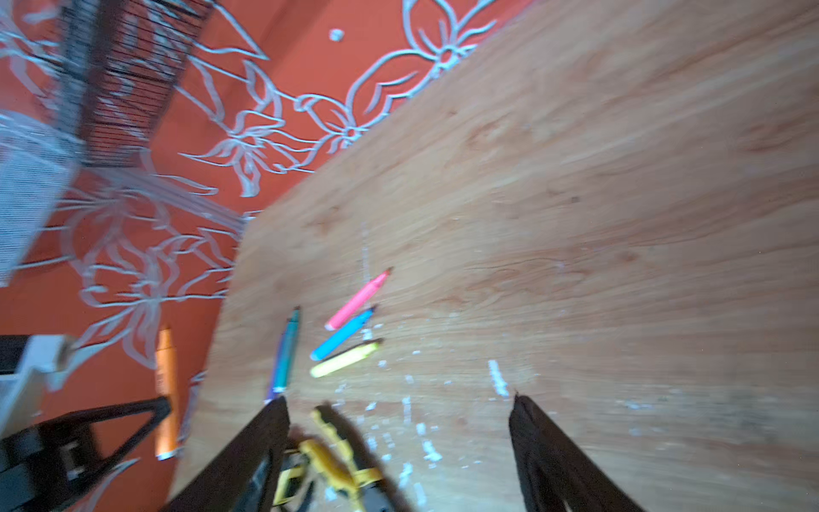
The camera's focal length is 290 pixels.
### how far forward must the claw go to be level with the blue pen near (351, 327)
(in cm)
Roughly 23.0 centimeters.

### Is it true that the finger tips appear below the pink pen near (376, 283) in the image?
Yes.

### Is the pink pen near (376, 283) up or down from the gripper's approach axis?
In the gripper frame, the vertical direction toward the pink pen near (376, 283) is down.

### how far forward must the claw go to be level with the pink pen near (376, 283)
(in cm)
Roughly 25.3 centimeters.

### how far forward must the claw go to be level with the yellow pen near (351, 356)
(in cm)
Roughly 20.0 centimeters.

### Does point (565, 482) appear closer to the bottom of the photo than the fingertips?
Yes.

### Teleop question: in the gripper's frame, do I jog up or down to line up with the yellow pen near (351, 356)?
In the gripper's own frame, pointing straight at the yellow pen near (351, 356) requires the gripper to move down.

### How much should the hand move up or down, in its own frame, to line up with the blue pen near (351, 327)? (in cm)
In the end effector's frame, the vertical correction needed to align with the blue pen near (351, 327) is 16.9 centimeters down.

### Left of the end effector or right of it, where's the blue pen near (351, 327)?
Going by the photo, left.

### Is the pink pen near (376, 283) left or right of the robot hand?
Left!

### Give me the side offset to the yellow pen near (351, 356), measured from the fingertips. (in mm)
58 millimeters to the left to line up with the yellow pen near (351, 356).

